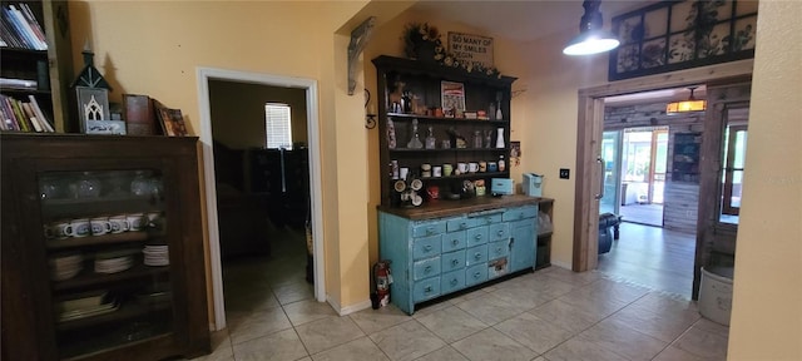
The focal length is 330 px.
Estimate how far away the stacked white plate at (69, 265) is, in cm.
188.9
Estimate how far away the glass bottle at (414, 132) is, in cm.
317.2
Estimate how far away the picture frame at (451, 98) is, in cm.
347.1
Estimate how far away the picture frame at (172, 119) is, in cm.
217.2
